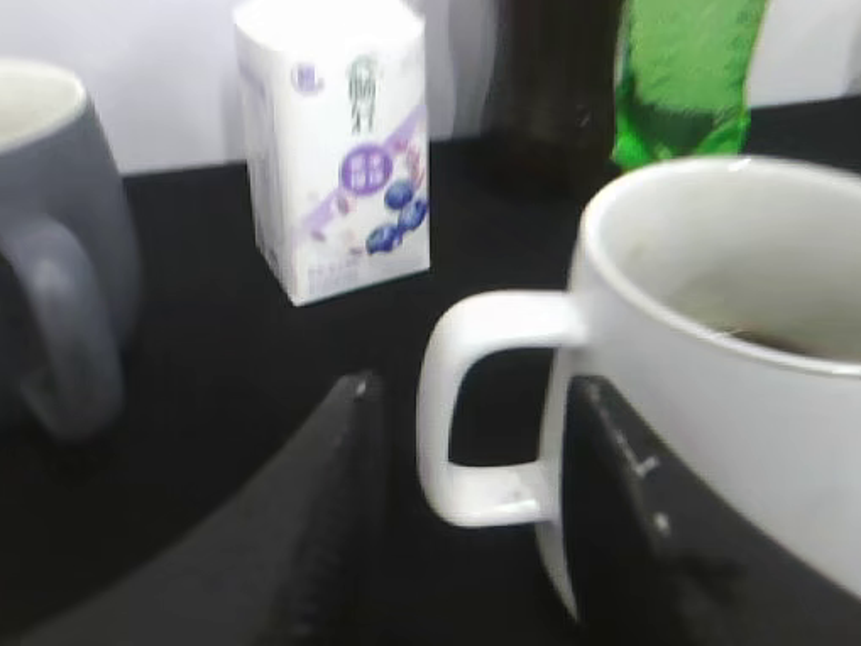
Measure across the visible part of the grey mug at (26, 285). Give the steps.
Real size ≈ 10.5 cm
Opposite edges: (26, 61), (26, 418)
Size in pixels = 418 − 61 = 357 px
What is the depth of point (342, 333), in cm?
27.6
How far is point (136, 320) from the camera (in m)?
0.264
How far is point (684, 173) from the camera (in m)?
0.197
